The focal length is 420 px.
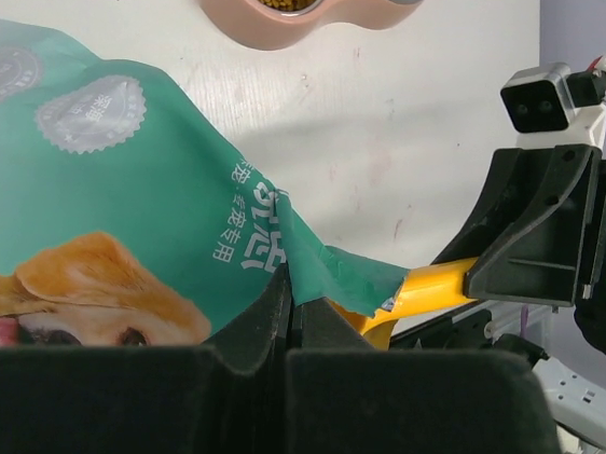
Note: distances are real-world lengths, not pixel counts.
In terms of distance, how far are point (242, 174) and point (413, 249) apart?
0.474 metres

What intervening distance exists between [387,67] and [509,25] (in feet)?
0.888

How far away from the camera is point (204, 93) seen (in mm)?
426

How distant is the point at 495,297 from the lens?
0.776 ft

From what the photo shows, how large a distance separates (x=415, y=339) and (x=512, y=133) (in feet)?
1.239

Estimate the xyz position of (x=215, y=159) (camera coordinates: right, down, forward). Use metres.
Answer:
(-0.036, -0.028, 0.176)

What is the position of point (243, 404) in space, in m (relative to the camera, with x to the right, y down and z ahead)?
(-0.007, 0.020, 0.049)

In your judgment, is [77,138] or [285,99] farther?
[285,99]

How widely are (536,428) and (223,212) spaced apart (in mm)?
158

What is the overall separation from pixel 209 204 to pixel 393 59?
446 mm

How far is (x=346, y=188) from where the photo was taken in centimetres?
53.1

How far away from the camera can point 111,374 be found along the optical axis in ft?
0.109

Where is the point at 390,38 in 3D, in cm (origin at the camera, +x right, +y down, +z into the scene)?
(11.3, -24.3, 53.5)

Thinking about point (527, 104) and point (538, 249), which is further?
point (527, 104)

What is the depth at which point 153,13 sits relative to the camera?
0.393m

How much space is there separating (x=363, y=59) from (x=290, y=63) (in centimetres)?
10.5

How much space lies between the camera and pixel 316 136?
1.635 feet

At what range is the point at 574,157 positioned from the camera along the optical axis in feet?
0.836

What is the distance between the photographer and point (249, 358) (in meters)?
0.073

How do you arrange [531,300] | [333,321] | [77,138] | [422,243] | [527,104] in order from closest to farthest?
[333,321], [77,138], [531,300], [527,104], [422,243]

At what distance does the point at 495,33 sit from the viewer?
0.635 metres

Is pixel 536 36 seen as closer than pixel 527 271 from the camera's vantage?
No

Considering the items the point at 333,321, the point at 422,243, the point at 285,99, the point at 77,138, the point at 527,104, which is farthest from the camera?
the point at 422,243
